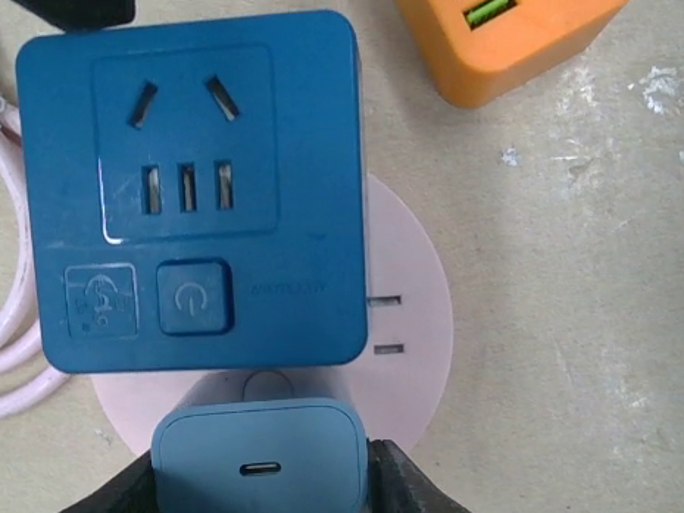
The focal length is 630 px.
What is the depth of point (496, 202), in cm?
18.6
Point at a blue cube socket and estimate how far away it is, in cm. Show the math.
Pixel: (190, 118)
Edges: (31, 213), (362, 184)
Span in pixels = sqrt((362 - 31)^2 + (213 - 184)^2) = 332 px
True span: about 5.7 cm
Distance from the camera = focal length * true span / span in pixels = 630 * 5.7 / 332 = 10.8 cm
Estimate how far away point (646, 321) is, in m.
0.186
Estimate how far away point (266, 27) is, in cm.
10.2
